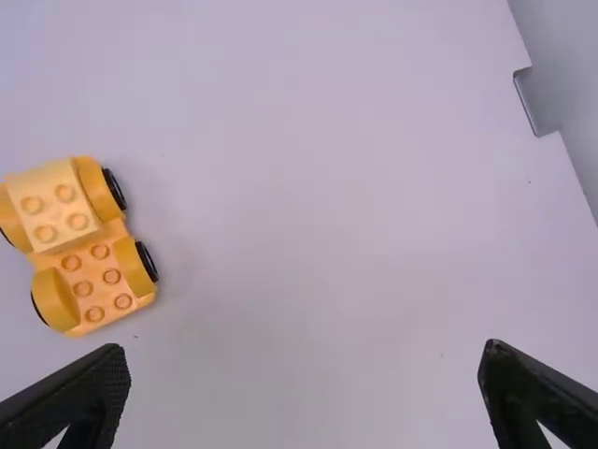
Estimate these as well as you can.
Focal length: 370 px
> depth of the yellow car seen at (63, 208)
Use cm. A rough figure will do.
19 cm
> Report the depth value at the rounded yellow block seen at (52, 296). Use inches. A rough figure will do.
7 in
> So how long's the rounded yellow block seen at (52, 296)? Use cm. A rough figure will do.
3 cm
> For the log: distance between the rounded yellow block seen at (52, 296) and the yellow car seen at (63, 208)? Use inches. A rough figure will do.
2 in
